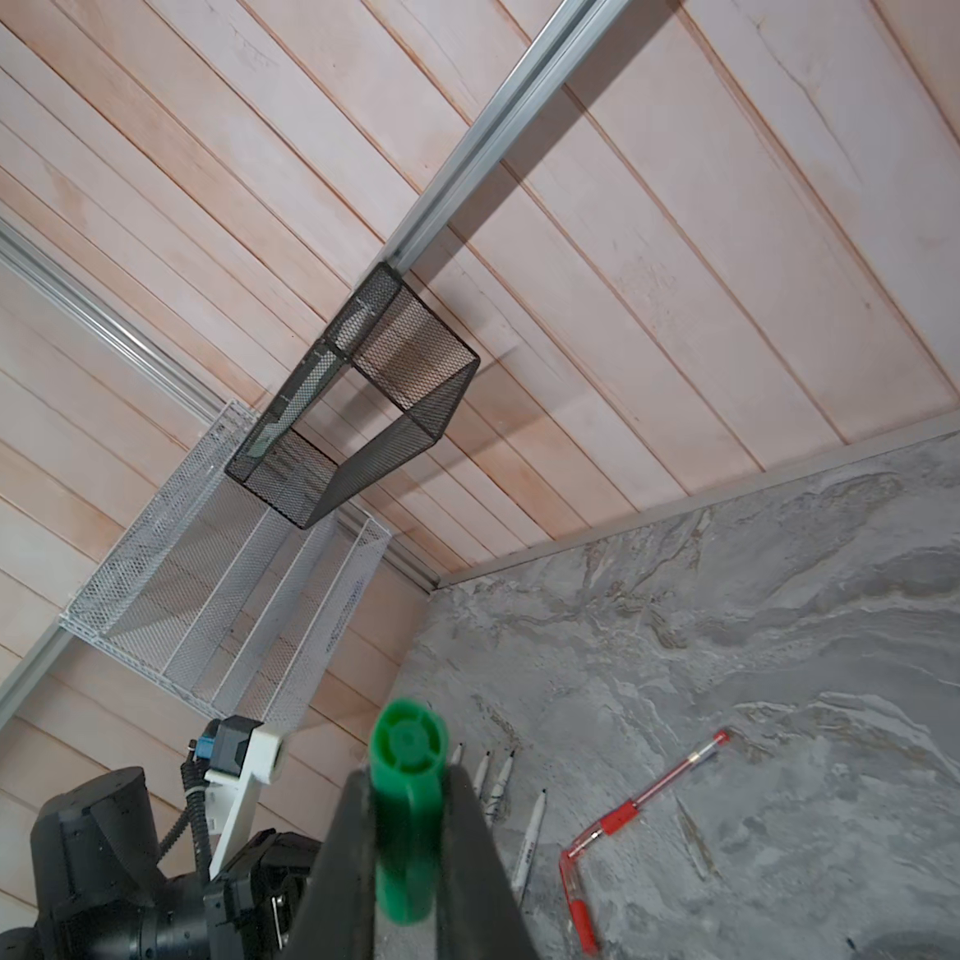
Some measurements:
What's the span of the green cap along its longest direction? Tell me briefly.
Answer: It measures roughly 3.4 cm.
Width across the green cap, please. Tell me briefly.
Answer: Approximately 1.0 cm.
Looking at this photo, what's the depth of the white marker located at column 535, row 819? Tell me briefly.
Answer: Roughly 47.6 cm.
